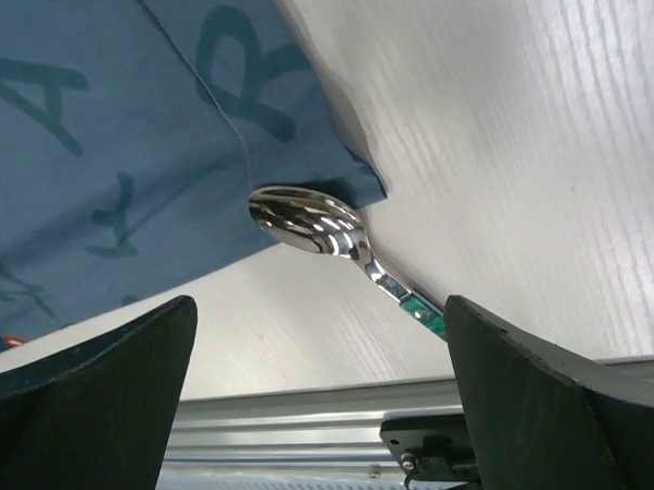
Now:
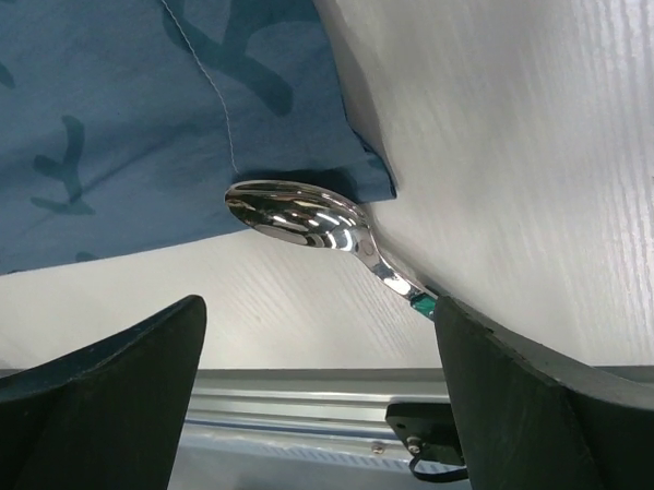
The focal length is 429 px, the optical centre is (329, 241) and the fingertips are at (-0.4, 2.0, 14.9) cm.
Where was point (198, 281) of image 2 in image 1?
[212, 307]
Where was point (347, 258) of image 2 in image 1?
[345, 265]
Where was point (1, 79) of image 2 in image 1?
[72, 150]
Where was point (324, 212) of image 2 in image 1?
[327, 217]
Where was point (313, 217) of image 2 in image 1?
[319, 222]
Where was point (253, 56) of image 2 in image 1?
[264, 101]
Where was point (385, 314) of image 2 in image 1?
[375, 324]
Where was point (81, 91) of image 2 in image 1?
[133, 150]
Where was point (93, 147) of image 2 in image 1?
[140, 195]
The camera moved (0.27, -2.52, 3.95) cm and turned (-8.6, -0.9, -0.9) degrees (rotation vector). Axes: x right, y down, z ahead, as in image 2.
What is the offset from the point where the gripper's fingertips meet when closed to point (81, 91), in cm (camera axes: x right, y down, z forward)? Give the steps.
In image 1: (133, 150)
Lens distortion: small
Corrected for the turn = (133, 150) rotated by (8.6, 0.9, 0.9) degrees = (134, 78)
Shift in x = 134 - 81 = 53 px
Pixels from centre = 134 - 329 = -195 px
Depth = (focal length * move right - pixels from centre * move ahead) / shift = (429 * 0.27 - (-195) * 3.95) / 53 = (115.83 - (-770.25)) / 53 = 886.08 / 53 = 16.7 cm
Right of the camera ≈ -9.8 cm
Down from the camera ≈ -5.9 cm
From the fingertips = (right, down, depth) - fingertips = (-9.8, -5.9, 16.7) - (-0.4, 2.0, 14.9) = (-9.4, -7.9, 1.8) cm
Would the fingertips close on that exact spot? no
